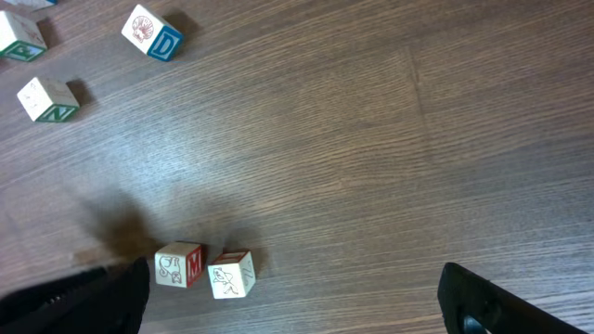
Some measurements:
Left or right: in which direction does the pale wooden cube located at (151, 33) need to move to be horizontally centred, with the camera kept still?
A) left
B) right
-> B
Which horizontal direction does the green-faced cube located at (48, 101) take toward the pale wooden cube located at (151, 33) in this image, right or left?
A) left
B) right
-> B
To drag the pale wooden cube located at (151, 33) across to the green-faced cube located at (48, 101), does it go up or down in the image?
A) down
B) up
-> A
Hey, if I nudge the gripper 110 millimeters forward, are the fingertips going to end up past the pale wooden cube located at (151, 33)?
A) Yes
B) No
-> B
